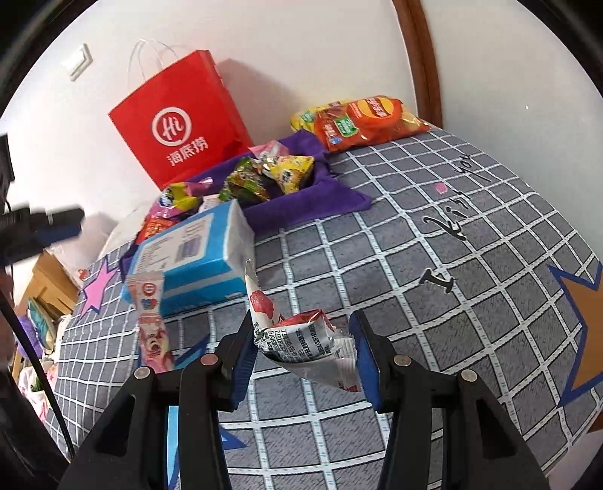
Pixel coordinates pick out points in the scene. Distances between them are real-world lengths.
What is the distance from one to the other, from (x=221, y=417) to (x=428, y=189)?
1.005 feet

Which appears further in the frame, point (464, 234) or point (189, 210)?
point (189, 210)

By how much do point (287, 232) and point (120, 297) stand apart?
0.30 metres

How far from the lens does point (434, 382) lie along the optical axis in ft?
0.21

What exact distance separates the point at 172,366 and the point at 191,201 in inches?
10.37

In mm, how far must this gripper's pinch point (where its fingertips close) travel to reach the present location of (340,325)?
52

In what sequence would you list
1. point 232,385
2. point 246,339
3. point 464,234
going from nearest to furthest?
1. point 232,385
2. point 246,339
3. point 464,234

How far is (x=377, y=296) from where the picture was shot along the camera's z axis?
0.583ft

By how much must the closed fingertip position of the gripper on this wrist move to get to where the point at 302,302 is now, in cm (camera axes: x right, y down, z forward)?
(-0.4, 0.3, 6.5)

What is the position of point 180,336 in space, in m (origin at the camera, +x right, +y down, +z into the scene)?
(-0.130, 0.083, 0.205)

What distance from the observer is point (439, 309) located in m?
0.15

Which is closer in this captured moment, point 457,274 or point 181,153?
point 457,274

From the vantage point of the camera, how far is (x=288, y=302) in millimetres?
199

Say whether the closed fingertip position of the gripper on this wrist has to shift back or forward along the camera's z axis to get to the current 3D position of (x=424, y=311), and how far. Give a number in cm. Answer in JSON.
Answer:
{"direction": "forward", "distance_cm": 2.4}

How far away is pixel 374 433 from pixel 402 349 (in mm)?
60

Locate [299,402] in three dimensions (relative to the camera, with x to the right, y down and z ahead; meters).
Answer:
(-0.004, 0.100, 0.136)

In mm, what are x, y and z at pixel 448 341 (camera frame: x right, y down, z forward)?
(98, 59, 130)

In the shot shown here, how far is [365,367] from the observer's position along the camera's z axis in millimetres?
83

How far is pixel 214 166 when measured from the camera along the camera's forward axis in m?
0.40

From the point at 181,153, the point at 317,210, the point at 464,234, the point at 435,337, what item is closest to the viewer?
the point at 435,337

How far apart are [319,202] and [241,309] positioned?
0.451ft

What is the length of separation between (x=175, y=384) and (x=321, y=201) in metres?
0.22

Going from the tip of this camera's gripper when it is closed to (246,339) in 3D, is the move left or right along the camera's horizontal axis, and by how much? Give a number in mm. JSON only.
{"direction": "left", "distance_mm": 26}

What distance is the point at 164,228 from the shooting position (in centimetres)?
30.4

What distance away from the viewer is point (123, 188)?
1.626 feet

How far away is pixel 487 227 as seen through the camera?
17.7 centimetres
